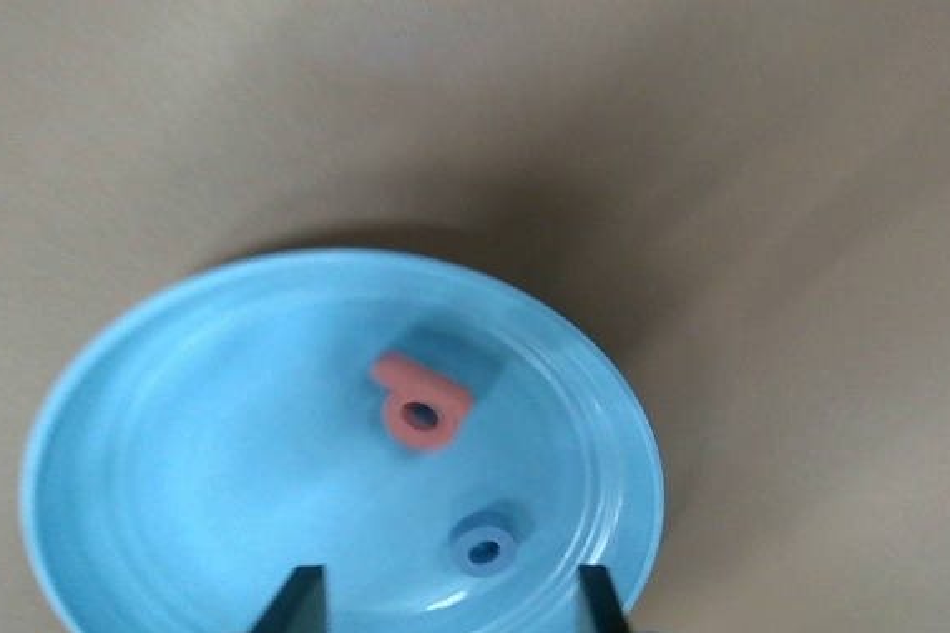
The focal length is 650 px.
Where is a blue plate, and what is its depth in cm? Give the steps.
Pixel: (156, 444)
Opposite edges: (19, 495), (663, 495)
Apparent span = 663 - 19 = 644 px
True span: about 19.3 cm
Distance = focal length * true span / apparent span = 650 * 19.3 / 644 = 19.5 cm
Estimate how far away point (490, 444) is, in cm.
21.7
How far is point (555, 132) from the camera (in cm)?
18.2
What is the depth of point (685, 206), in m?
0.20
